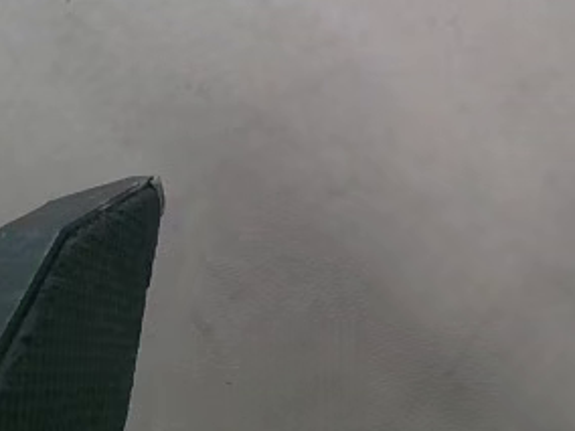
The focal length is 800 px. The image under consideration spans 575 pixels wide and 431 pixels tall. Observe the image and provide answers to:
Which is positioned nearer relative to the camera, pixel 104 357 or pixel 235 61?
pixel 104 357

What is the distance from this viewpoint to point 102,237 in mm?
86

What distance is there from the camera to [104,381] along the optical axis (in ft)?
0.276

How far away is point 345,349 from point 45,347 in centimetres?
4.6

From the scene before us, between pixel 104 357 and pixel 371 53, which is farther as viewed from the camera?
pixel 371 53

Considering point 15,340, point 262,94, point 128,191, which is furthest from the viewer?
point 262,94

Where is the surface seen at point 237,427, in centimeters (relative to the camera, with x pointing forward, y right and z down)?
(10.1, -0.6, 2.6)

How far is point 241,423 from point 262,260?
0.073 ft

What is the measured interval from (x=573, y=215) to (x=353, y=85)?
3.9 centimetres

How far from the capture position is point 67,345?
0.074 m

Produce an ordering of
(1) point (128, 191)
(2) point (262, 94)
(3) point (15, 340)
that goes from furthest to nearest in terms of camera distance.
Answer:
(2) point (262, 94)
(1) point (128, 191)
(3) point (15, 340)

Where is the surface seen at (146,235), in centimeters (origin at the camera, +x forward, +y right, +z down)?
(10.5, -1.8, 0.2)

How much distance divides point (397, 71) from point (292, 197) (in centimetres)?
2.8

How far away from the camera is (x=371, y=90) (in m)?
0.124

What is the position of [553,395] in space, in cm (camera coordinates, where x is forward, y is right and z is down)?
(10.1, 3.4, 2.3)

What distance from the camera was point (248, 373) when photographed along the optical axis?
4.09 inches

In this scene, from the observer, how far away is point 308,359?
10.5 cm

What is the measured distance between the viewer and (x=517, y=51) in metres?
0.127

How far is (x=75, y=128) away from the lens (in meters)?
0.122

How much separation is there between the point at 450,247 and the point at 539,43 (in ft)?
0.135

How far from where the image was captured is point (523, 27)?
12.9cm

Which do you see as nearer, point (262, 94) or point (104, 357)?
point (104, 357)

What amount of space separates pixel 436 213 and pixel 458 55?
30 millimetres
